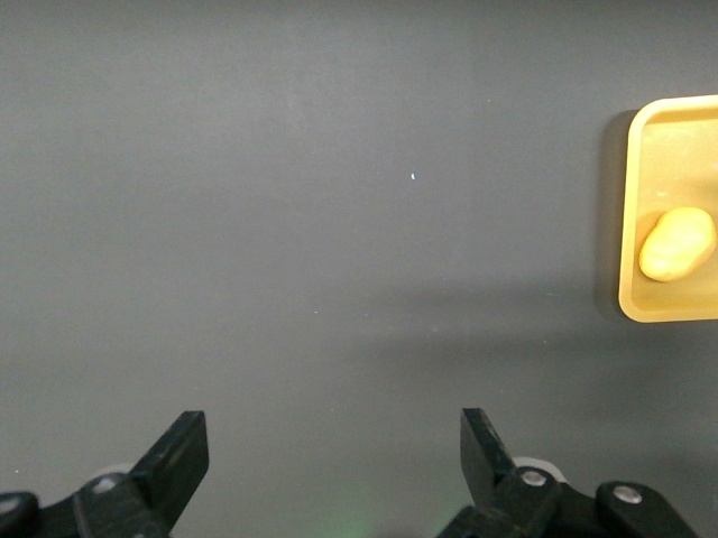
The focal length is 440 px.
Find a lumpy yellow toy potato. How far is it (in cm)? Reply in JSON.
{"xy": [681, 241], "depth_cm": 50.0}
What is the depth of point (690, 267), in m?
0.51
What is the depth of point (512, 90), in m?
0.51
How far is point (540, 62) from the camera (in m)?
0.50
